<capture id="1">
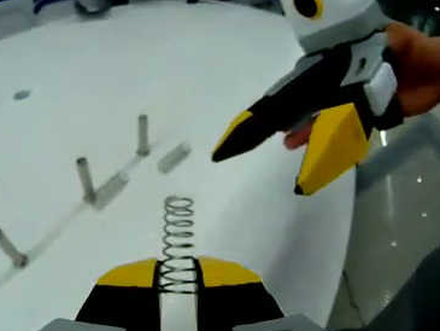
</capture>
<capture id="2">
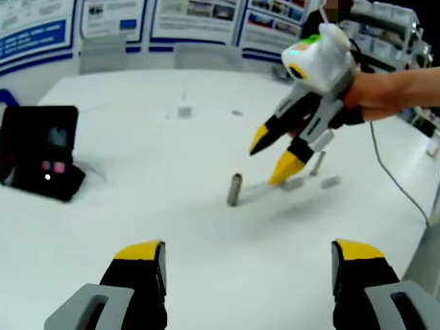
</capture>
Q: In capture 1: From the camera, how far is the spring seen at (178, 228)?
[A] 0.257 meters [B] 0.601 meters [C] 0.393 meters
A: [A] 0.257 meters
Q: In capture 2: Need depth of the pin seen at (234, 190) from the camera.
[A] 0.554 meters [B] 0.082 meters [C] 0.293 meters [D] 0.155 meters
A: [C] 0.293 meters
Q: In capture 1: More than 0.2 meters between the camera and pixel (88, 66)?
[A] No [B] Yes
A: [B] Yes
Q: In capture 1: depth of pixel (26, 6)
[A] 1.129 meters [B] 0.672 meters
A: [B] 0.672 meters
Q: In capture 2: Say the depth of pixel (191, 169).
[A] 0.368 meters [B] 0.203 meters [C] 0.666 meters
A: [A] 0.368 meters
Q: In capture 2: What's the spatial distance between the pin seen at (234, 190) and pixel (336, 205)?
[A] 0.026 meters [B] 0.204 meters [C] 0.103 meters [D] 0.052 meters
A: [B] 0.204 meters
